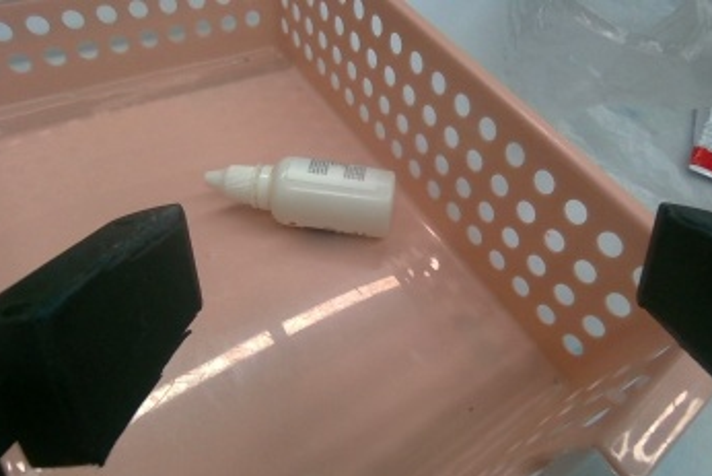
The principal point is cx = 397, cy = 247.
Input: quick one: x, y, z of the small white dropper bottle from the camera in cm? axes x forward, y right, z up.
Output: [18.9, -3.2, 2.2]
